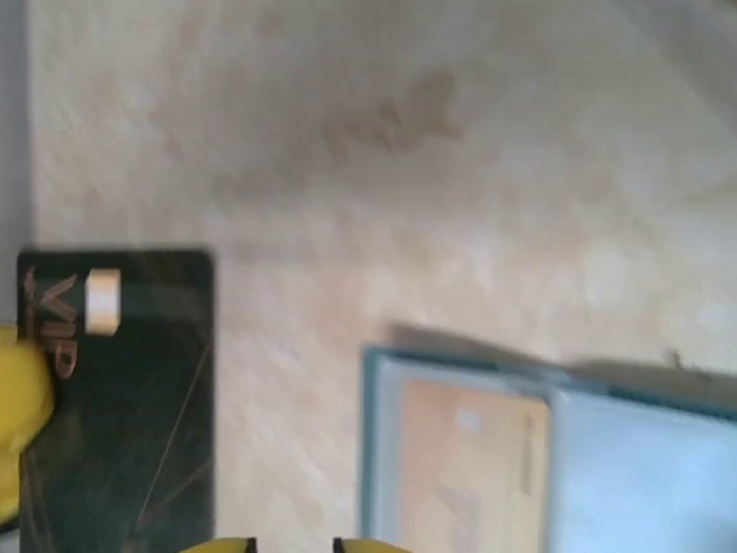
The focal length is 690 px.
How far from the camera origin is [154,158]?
0.438 metres

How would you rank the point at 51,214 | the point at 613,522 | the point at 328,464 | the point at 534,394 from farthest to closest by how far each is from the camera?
the point at 51,214, the point at 328,464, the point at 534,394, the point at 613,522

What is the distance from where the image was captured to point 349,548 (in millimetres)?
83

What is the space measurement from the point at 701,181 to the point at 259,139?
0.214m

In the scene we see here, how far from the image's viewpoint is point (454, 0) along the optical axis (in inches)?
9.83

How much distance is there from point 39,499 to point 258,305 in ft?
0.703

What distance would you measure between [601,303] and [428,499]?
0.091 meters

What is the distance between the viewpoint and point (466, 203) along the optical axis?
0.248 metres

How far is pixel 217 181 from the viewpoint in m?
0.376

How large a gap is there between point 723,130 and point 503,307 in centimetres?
8.3

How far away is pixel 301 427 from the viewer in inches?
12.79

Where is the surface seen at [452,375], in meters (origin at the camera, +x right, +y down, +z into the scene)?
(0.028, 0.034, 0.241)

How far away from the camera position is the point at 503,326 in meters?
0.237

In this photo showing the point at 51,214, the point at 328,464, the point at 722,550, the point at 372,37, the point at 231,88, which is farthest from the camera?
the point at 51,214

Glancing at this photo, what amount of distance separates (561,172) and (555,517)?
10.5cm

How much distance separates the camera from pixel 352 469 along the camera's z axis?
0.298 m

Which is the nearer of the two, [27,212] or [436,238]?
[436,238]

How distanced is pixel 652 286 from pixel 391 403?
0.099 meters

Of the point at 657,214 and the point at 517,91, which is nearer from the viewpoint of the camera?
the point at 657,214

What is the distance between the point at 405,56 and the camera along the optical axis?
26.9cm

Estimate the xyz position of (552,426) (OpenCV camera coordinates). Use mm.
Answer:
(55, 46, 214)

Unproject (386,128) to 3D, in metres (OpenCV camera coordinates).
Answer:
(0.006, -0.058, 0.277)

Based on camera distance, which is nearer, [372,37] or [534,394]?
[534,394]
